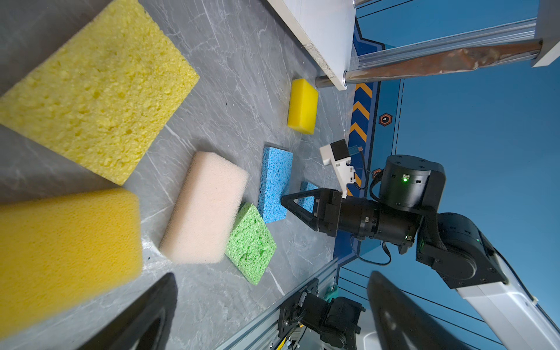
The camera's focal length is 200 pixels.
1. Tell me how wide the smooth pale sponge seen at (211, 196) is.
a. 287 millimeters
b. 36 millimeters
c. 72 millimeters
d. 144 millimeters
c. 72 millimeters
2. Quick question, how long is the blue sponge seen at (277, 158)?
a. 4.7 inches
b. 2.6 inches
a. 4.7 inches
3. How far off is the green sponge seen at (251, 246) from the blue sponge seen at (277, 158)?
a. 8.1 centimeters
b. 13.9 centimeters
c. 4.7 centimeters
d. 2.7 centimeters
b. 13.9 centimeters
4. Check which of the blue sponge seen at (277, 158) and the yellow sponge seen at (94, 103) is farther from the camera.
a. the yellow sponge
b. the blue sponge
b. the blue sponge
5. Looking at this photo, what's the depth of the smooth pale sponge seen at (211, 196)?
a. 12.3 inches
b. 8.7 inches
b. 8.7 inches
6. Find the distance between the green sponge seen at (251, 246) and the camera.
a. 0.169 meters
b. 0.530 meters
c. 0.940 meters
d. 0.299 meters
d. 0.299 meters
